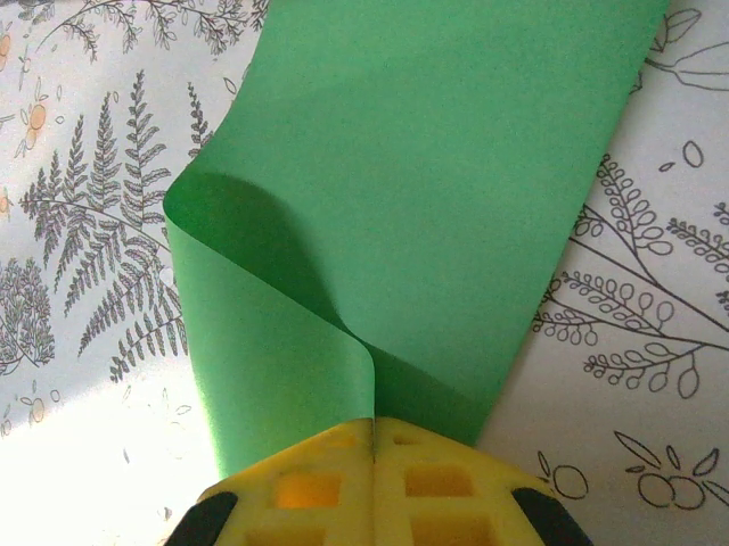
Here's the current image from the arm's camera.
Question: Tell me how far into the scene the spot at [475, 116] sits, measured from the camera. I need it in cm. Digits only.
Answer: 8.8

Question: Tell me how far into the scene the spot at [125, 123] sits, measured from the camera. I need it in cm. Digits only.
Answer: 15.5

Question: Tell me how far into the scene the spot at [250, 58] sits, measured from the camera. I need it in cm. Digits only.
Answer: 12.6

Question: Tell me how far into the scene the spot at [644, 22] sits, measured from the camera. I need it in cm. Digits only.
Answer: 7.5

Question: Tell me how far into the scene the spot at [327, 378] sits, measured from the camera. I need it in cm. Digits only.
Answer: 10.2

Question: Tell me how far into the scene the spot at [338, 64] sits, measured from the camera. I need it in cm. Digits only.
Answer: 10.8

